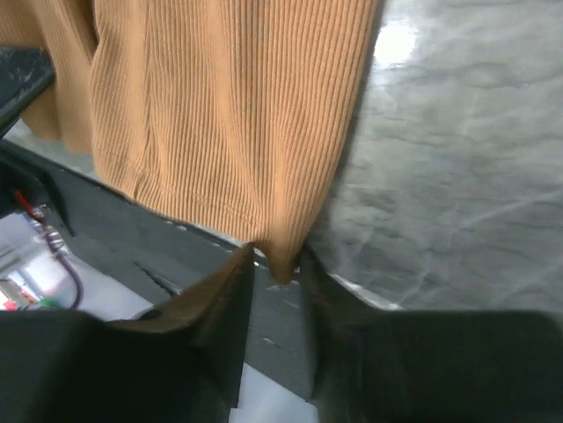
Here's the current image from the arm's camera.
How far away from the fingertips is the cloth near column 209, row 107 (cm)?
6.5
